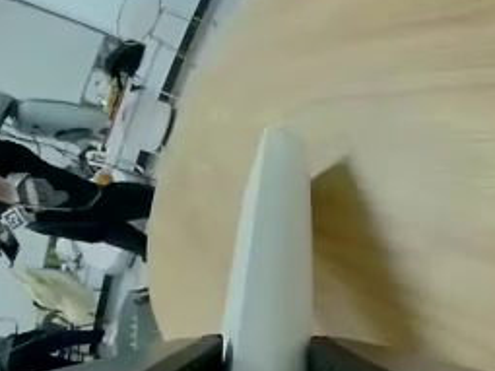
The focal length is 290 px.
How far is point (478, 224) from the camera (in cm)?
10.1
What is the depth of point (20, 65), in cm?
202.4
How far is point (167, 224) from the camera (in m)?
0.396
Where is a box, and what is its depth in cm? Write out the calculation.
Pixel: (268, 259)
Endpoints: (226, 309), (311, 315)
Size in the image = sqrt((311 - 226)**2 + (315 - 309)**2) = 85 px
True size ~ 3.1 cm
Distance from the camera = focal length * true size / size in the image = 290 * 3.1 / 85 = 10.6 cm
